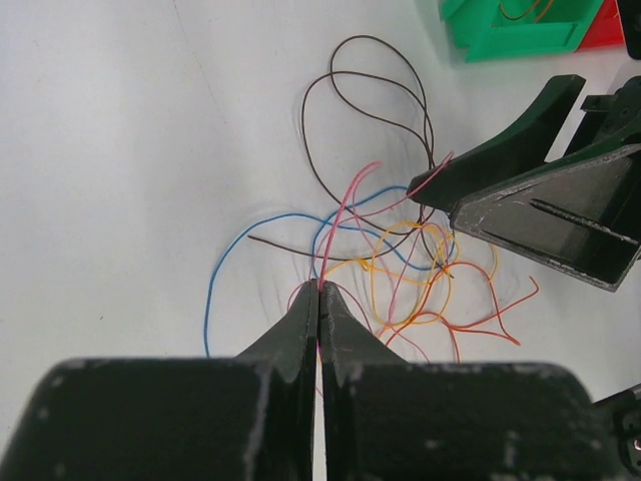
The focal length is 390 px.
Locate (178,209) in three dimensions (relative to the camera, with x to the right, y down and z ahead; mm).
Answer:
(-119, -28, 319)

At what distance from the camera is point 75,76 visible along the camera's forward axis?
30.3 cm

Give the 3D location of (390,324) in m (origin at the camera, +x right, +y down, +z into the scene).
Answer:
(0.061, 0.074, 0.359)

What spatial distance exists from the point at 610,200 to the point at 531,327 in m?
0.25

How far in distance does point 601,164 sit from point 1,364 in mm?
396

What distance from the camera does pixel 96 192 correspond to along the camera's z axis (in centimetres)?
30.4

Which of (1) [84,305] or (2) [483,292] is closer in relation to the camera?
(1) [84,305]

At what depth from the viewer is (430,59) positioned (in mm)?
376

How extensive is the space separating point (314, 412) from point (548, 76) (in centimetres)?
45.3

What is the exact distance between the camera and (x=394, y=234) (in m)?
0.36

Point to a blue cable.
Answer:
(213, 277)

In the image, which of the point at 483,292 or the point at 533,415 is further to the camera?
the point at 483,292

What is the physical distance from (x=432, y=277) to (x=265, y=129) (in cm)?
20.3

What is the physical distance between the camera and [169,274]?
0.32 m

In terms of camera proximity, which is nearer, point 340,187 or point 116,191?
point 116,191

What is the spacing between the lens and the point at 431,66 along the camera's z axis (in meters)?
0.38

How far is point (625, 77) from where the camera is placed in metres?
0.43

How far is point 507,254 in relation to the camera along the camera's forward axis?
1.282ft

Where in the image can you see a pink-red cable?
(335,226)
